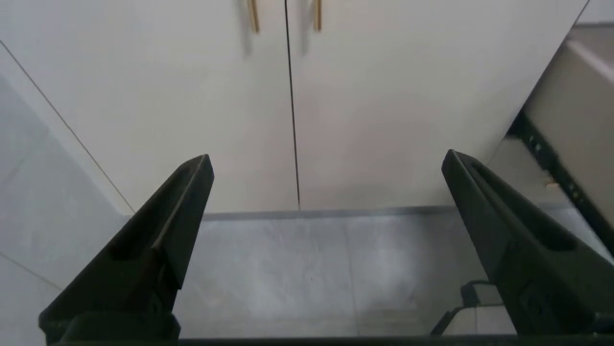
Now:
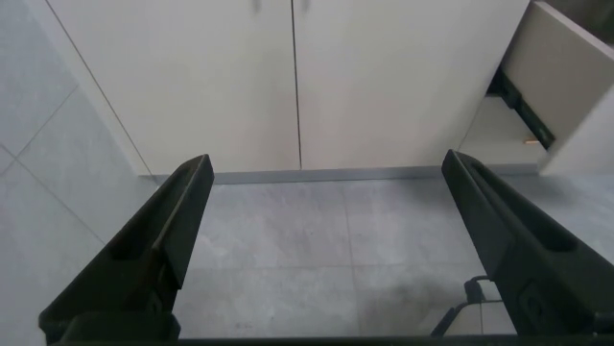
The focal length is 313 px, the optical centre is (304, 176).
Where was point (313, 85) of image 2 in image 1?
[313, 129]
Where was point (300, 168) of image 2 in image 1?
[299, 208]
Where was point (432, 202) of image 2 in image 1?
[442, 242]
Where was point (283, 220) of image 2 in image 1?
[281, 263]
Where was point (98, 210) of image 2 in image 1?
[73, 267]
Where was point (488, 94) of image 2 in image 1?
[509, 135]
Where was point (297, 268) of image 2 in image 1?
[296, 321]
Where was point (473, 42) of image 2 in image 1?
[497, 86]
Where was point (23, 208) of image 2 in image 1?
out of view
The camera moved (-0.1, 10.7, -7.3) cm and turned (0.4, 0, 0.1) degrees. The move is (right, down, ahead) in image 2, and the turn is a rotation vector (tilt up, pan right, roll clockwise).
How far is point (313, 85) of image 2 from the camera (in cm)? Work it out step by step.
In image 1: (313, 129)
Lens distortion: small
With the camera's turn undone = (313, 129) rotated by (-0.4, 0, -0.1) degrees = (313, 131)
Disparity in y = 131 - 85 = 46 px
Pixels from centre = 131 - 176 = -45 px
Depth = (focal length * move down - pixels from centre * move ahead) / disparity = (313 * 10.7 - (-45) * (-7.3)) / 46 = (3349.1 - 328.5) / 46 = 3020.6 / 46 = 65.7 cm
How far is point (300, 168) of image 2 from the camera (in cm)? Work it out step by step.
In image 1: (299, 208)
Lens distortion: small
With the camera's turn undone = (299, 208) rotated by (-0.4, 0, -0.1) degrees = (299, 210)
Disparity in y = 210 - 168 = 42 px
Pixels from centre = 210 - 176 = 34 px
Depth = (focal length * move down - pixels from centre * move ahead) / disparity = (313 * 10.7 - 34 * (-7.3)) / 42 = (3349.1 - (-248.2)) / 42 = 3597.3 / 42 = 85.7 cm
